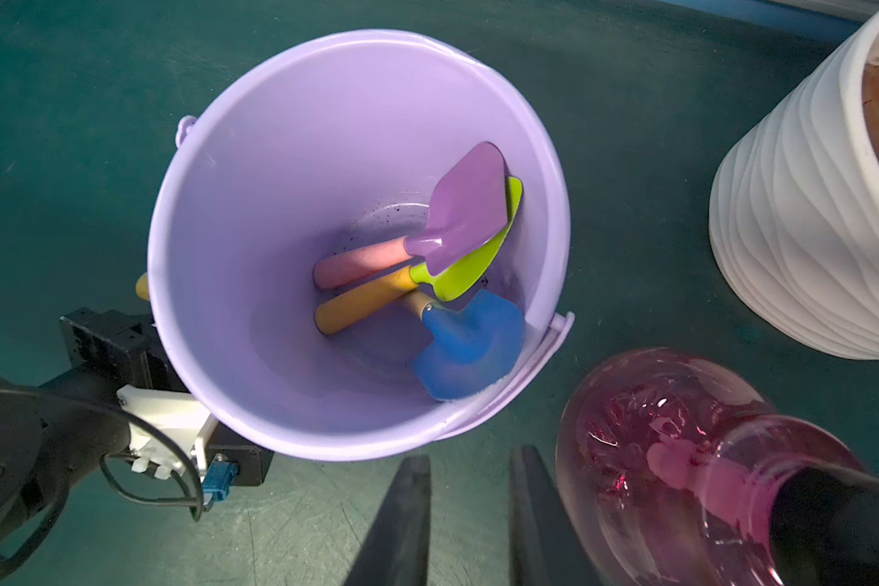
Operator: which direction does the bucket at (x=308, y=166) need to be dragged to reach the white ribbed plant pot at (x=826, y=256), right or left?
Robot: right
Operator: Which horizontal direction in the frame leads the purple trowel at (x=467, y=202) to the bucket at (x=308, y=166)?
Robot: left
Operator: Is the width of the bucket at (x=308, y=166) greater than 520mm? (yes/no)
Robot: no
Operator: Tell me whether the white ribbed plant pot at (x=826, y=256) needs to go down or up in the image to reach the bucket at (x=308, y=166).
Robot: up
